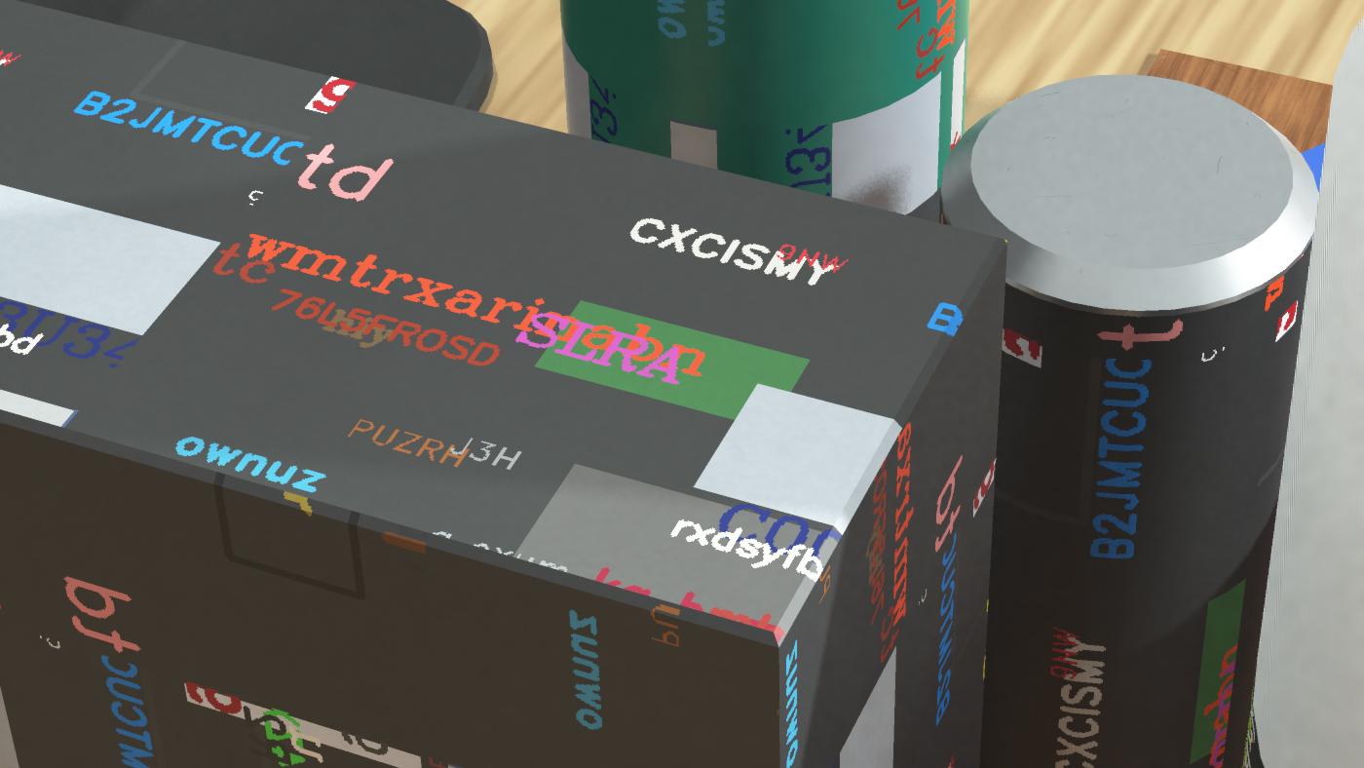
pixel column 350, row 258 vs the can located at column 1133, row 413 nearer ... Pixel column 350, row 258.
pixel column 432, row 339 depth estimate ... 295 mm.
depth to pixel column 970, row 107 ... 695 mm.
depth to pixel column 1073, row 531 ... 467 mm.
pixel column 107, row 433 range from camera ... 287 mm.
